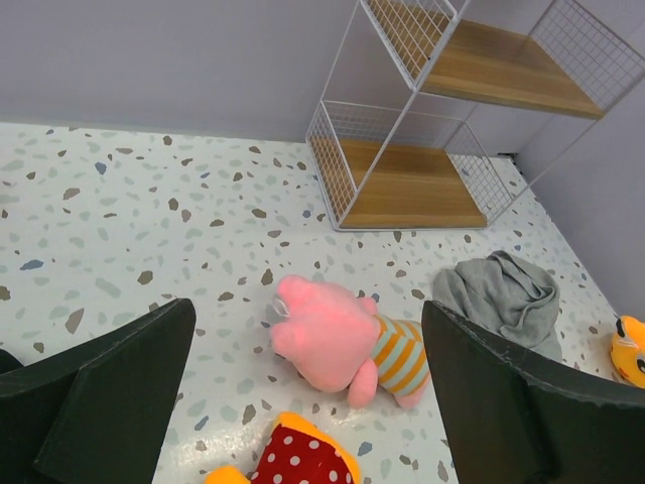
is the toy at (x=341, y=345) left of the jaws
nope
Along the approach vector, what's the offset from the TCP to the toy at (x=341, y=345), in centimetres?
10.3 centimetres
